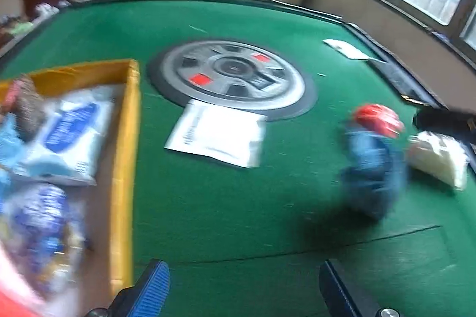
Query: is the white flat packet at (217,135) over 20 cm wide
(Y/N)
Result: N
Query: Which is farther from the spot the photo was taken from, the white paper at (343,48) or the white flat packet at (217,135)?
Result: The white paper
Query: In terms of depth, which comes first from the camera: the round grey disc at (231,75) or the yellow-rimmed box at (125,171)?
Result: The yellow-rimmed box
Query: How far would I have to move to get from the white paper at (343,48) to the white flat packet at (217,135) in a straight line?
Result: About 423 mm
